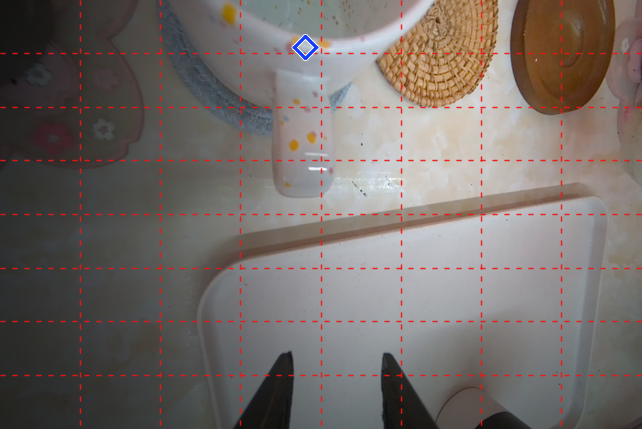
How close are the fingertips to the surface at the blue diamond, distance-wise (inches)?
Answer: 3.8 in
